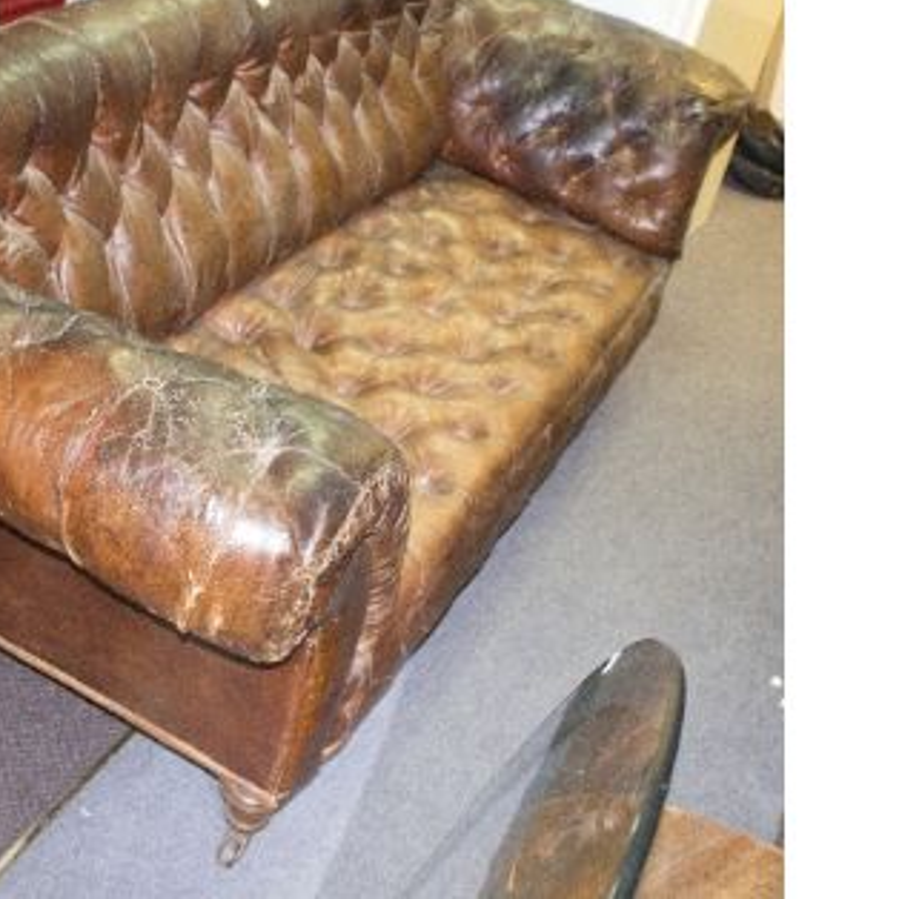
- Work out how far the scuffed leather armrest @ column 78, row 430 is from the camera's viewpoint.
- 2.17 m
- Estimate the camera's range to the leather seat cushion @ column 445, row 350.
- 3.08 m
